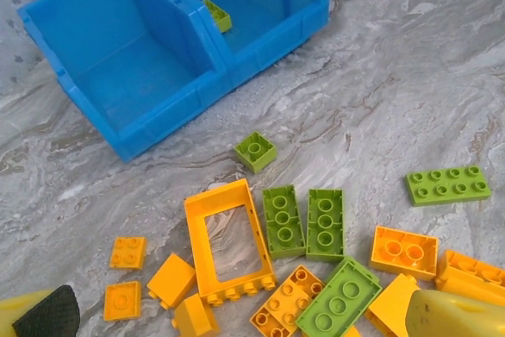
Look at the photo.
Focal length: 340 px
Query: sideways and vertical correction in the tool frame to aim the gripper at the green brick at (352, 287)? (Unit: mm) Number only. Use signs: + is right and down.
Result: 90, 115
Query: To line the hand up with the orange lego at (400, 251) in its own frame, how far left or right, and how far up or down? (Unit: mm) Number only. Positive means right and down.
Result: 133, 97
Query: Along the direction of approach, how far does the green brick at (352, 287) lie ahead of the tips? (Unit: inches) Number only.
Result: 5.3
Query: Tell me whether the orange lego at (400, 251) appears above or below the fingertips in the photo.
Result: above
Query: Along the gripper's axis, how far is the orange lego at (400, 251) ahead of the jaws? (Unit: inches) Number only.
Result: 6.1
